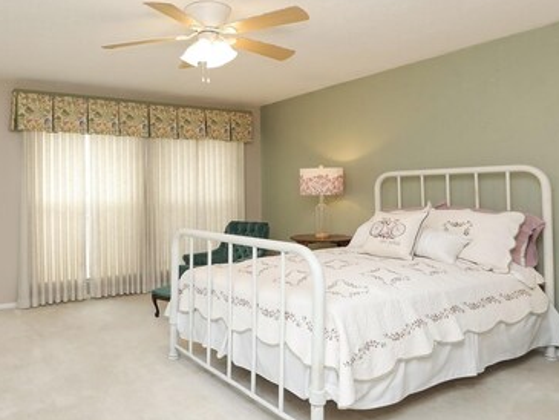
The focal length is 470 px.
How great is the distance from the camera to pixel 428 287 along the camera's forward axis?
8.75 feet

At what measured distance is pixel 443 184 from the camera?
13.5ft

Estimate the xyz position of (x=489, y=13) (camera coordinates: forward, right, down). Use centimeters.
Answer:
(315, 130, -125)

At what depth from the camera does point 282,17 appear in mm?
2307

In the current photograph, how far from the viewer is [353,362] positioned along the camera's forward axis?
2146 mm

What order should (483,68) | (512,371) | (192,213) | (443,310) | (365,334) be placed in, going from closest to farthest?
(365,334)
(443,310)
(512,371)
(483,68)
(192,213)

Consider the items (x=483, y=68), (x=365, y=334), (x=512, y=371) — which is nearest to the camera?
(x=365, y=334)

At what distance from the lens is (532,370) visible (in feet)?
10.6

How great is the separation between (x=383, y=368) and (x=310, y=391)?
0.38 meters

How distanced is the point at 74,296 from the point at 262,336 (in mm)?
3053

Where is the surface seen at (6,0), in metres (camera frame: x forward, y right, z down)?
(2.48, -1.58, -1.22)

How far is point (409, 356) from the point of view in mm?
2384

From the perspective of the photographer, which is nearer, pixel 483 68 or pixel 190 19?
pixel 190 19

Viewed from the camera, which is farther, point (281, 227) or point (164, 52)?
point (281, 227)

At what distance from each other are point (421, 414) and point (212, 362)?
1245 millimetres

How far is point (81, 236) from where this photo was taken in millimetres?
4684

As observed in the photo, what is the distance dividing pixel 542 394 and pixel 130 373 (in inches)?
92.9

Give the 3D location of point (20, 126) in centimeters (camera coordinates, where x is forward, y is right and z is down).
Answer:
(421, -252, -81)

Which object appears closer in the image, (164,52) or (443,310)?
(443,310)

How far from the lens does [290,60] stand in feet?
13.1

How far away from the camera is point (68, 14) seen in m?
2.73

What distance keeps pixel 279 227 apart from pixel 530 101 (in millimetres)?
3064

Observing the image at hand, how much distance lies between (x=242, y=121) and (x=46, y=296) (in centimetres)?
303
